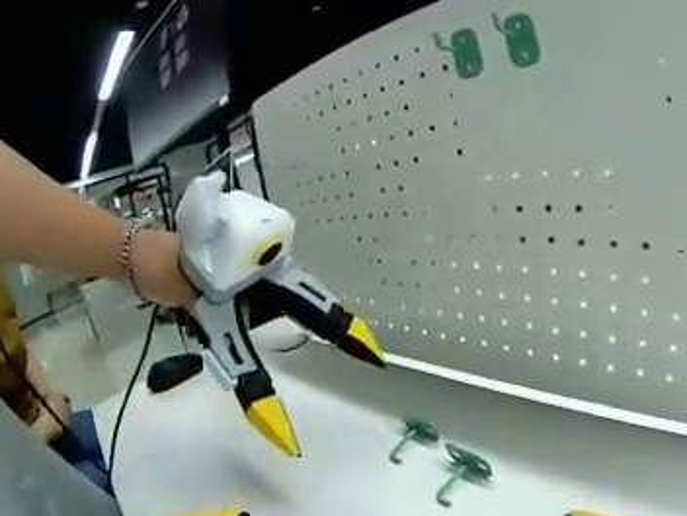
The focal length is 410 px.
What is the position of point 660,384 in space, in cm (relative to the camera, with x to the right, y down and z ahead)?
(24.4, 8.9, 23.9)

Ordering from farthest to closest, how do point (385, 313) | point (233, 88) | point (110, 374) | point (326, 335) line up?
point (110, 374)
point (233, 88)
point (385, 313)
point (326, 335)

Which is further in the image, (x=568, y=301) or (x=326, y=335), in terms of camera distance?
(x=326, y=335)

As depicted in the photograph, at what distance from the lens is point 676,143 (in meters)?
0.200

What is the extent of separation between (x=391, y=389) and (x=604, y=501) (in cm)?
25.8

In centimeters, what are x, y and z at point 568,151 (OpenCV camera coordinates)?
(16.1, -8.4, 26.5)

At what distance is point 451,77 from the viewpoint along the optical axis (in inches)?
12.82

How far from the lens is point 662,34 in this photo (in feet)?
0.599

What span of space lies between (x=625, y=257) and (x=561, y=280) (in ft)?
0.197

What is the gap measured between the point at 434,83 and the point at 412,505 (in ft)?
1.134

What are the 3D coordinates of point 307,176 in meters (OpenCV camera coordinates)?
(-0.047, -0.105, 0.524)

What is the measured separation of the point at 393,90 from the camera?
1.245 feet

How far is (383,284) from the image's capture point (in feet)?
1.533

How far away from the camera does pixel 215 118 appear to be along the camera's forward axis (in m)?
0.768

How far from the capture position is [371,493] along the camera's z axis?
275 millimetres

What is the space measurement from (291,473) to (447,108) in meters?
0.344

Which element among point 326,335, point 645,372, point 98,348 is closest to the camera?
point 645,372

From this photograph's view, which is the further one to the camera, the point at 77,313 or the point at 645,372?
the point at 77,313

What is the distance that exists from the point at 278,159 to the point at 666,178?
1.552 ft

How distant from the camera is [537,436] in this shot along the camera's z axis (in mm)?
289

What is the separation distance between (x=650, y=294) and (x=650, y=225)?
5.1 cm

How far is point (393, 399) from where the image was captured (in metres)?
0.407
